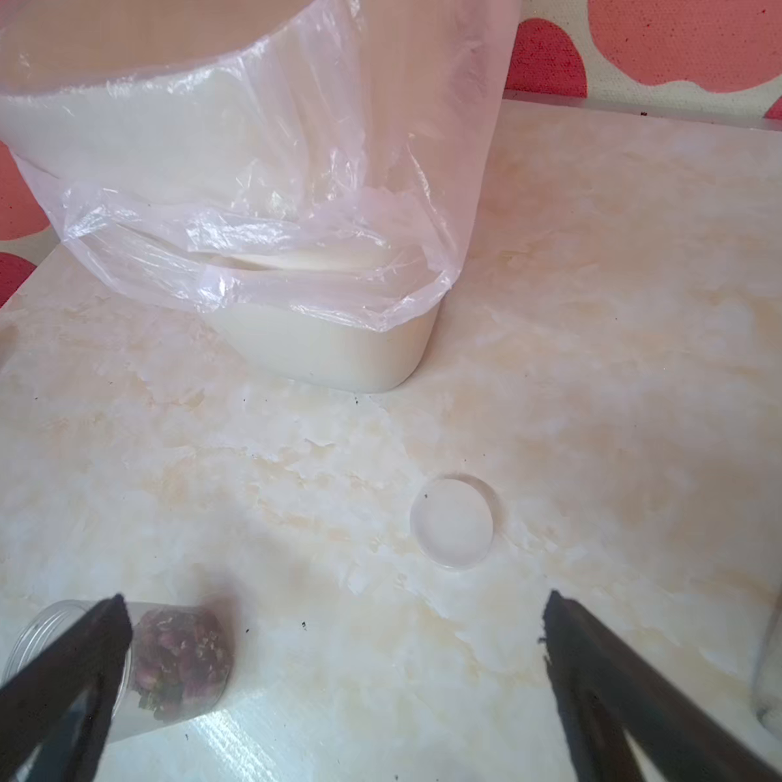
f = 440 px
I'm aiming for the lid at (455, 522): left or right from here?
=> Relative to the gripper, the lid at (455, 522) is on the right.
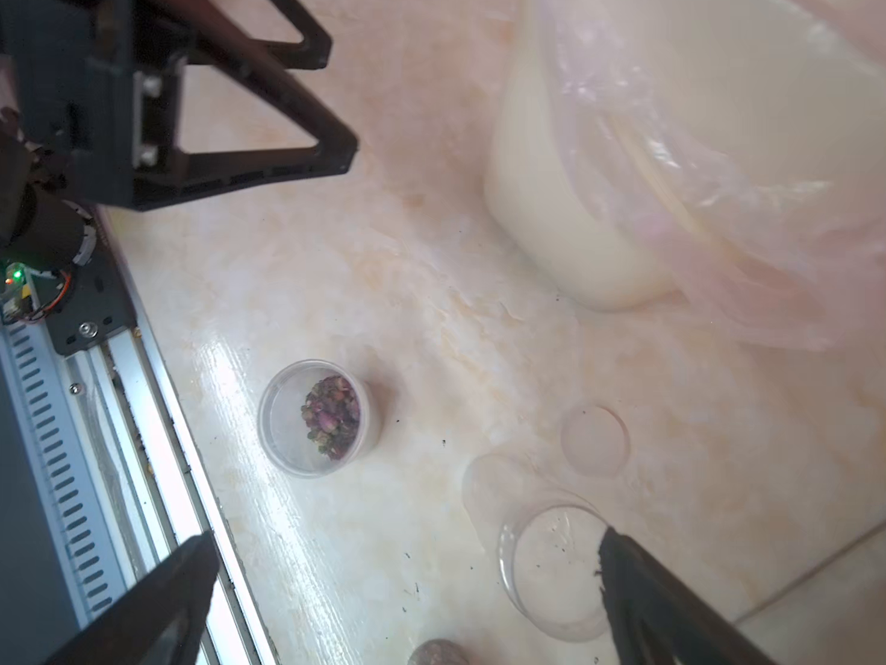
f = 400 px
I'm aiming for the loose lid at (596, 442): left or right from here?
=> Relative to the gripper, the loose lid at (596, 442) is on the right.
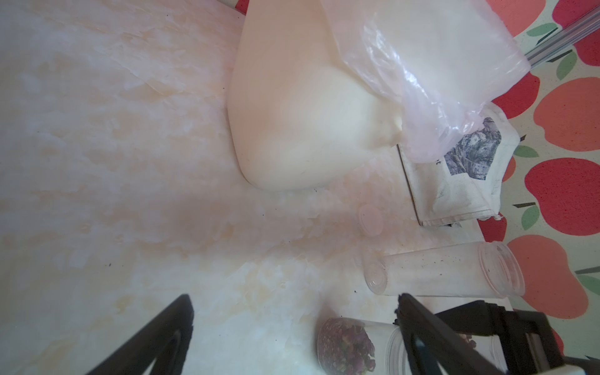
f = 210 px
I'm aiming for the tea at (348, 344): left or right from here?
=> Relative to the gripper, the tea at (348, 344) is on the right.
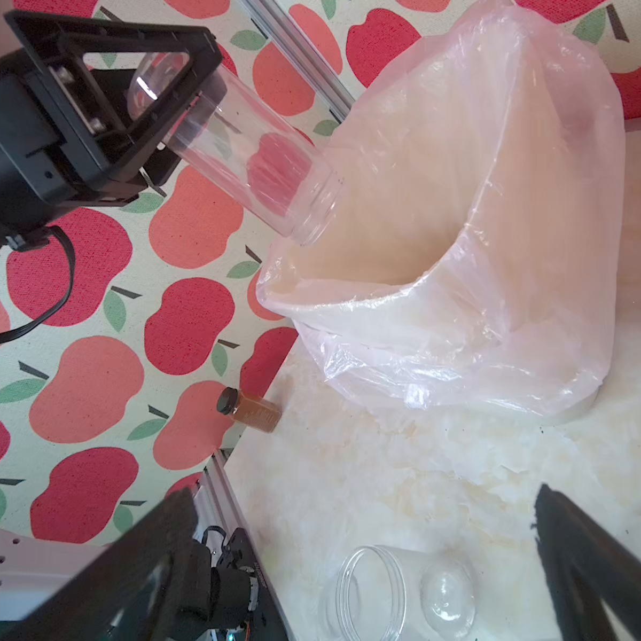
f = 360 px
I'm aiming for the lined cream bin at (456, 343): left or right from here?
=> Relative to the gripper, the lined cream bin at (456, 343) is on the right.
